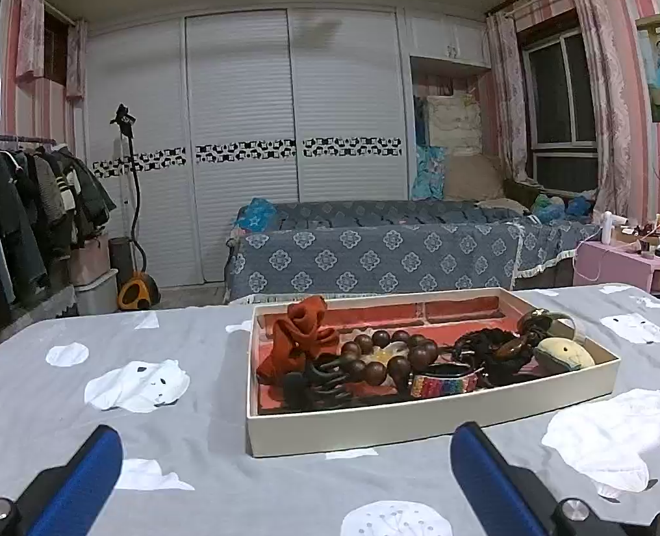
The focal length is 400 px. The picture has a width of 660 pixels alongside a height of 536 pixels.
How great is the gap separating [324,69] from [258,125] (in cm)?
78.6

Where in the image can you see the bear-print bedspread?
[219,532]

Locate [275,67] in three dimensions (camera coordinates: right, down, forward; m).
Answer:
(-0.440, -1.803, 3.235)

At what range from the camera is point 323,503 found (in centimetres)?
20.7

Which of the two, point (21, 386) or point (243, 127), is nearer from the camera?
point (21, 386)

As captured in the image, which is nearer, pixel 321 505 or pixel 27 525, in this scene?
pixel 27 525

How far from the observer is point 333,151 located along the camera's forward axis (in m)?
3.486

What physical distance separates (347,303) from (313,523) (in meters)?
0.317

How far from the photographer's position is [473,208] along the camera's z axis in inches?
125.47

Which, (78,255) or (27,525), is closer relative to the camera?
(27,525)

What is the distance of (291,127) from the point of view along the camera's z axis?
338.1 cm

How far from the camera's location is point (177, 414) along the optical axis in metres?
0.296

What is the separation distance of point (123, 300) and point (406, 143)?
111.71 inches

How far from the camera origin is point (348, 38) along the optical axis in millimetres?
3256

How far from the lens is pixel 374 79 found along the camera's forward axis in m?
3.381

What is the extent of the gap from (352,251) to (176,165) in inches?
93.33

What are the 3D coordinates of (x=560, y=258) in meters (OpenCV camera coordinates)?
(1.150, -0.071, 1.752)

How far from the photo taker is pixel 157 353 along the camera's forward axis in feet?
1.340
